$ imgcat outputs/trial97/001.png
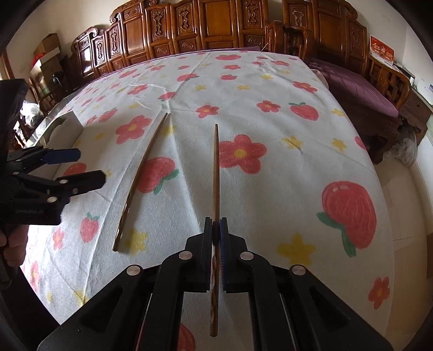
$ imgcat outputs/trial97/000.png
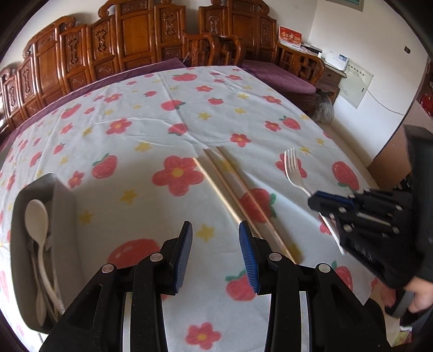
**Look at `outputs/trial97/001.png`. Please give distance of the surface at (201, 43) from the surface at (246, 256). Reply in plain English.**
Going straight from the surface at (201, 43) to the surface at (246, 256) covers 132.4 centimetres.

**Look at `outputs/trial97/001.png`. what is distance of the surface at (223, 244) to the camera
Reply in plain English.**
The z-distance from the camera to the surface at (223, 244) is 9.0 centimetres.

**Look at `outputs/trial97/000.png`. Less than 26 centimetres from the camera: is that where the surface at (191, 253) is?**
yes

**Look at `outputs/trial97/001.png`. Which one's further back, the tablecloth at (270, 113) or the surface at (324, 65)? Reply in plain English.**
Between the tablecloth at (270, 113) and the surface at (324, 65), the one lying at greater depth is the surface at (324, 65).

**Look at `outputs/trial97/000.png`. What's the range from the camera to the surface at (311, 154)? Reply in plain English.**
The surface at (311, 154) sits 28.1 centimetres from the camera.

